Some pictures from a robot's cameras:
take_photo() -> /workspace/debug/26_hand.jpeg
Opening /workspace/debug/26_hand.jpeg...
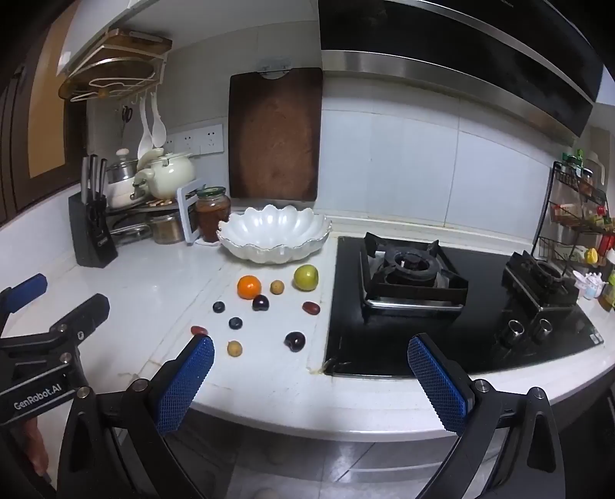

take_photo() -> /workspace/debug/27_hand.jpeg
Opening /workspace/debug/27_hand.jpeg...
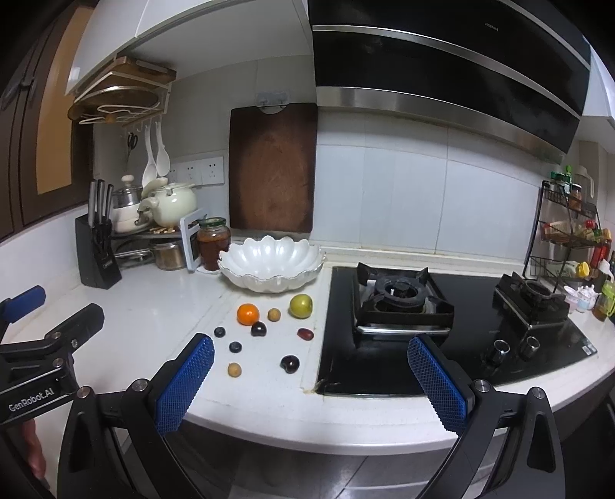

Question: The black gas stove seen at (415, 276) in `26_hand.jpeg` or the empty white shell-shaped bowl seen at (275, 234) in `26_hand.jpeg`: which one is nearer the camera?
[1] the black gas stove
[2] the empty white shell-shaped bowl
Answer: [1] the black gas stove

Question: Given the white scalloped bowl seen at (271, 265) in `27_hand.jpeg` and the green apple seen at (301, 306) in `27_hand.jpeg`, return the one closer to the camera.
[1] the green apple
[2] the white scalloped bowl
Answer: [1] the green apple

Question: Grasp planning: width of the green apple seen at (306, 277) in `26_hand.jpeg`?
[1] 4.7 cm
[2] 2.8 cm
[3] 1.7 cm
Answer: [1] 4.7 cm

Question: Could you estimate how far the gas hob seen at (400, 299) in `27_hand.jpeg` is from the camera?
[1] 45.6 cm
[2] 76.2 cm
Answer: [1] 45.6 cm

